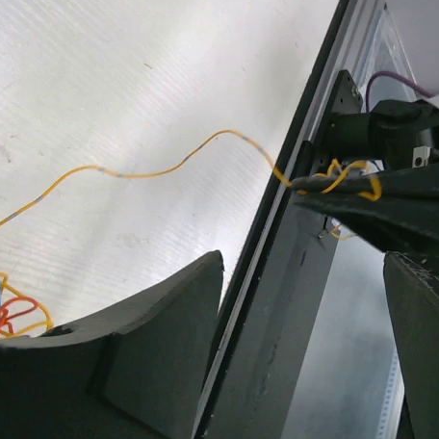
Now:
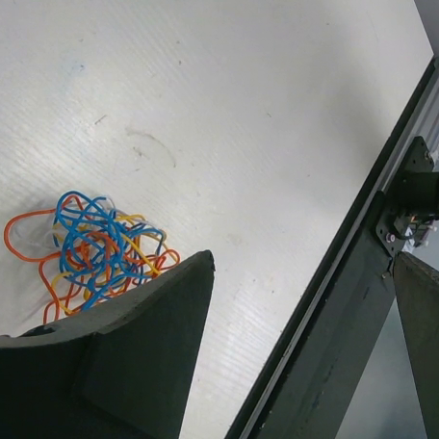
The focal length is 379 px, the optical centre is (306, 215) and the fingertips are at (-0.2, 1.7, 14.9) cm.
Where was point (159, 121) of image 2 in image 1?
out of view
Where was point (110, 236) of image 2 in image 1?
out of view
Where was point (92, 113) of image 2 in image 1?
out of view
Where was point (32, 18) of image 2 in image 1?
out of view
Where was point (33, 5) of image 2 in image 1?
out of view
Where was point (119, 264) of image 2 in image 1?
out of view
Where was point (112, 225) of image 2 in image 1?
out of view
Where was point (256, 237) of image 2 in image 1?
[159, 229]
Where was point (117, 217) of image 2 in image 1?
out of view
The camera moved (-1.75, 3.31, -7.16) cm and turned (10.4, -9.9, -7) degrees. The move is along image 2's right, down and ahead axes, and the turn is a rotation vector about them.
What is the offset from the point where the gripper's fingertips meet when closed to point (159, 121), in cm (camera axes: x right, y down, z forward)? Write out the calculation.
Same point in image 1: out of view, so can't triangulate
Depth ≈ 30.3 cm
Right of the camera ≈ -11.9 cm
Down from the camera ≈ -7.6 cm
From the fingertips = (right, down, depth) − fingertips = (-11.9, -7.6, 30.3) − (-0.2, 1.7, 14.9) = (-11.7, -9.3, 15.4) cm
Between the fingers? no
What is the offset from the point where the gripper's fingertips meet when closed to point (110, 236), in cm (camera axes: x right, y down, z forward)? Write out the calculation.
Same point in image 1: out of view, so can't triangulate
Depth ≈ 22.6 cm
Right of the camera = (x − centre x) × depth ÷ focal length = (110 − 306) × 22.6 ÷ 379 = -11.7 cm
Down from the camera = (y − centre y) × depth ÷ focal length = (236 − 215) × 22.6 ÷ 379 = 1.3 cm
From the fingertips = (right, down, depth) − fingertips = (-11.7, 1.3, 22.6) − (-0.2, 1.7, 14.9) = (-11.5, -0.4, 7.7) cm
Between the fingers? no
